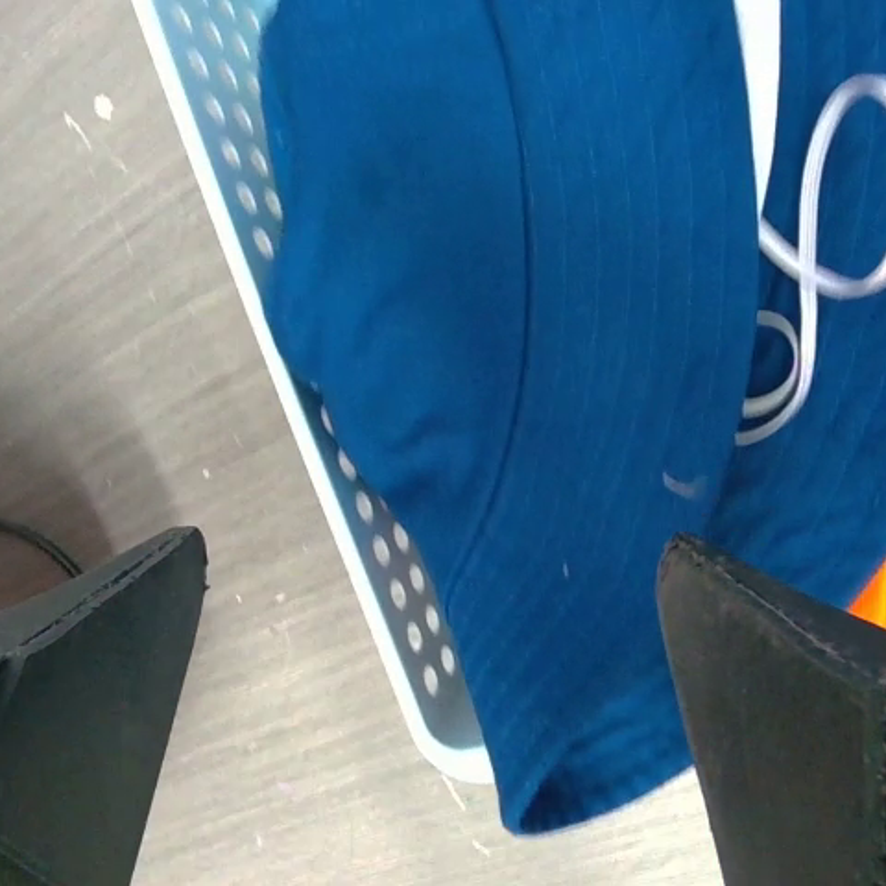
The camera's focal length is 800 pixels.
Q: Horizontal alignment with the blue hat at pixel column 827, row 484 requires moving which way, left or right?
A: Right
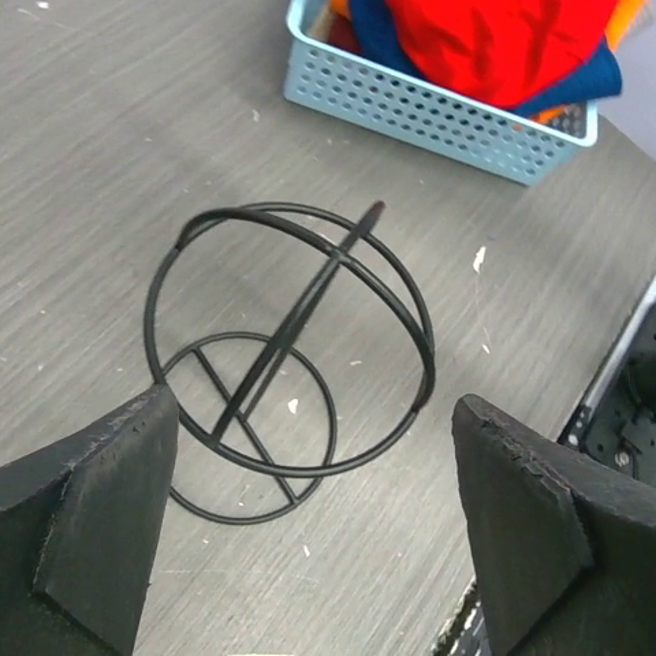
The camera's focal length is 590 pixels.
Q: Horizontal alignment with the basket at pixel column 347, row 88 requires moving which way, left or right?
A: Right
